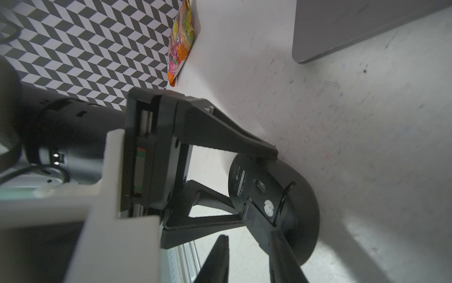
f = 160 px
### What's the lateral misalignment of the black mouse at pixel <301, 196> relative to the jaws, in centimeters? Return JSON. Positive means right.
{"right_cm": 4.1}

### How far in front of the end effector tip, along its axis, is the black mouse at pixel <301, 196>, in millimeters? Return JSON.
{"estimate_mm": 17}

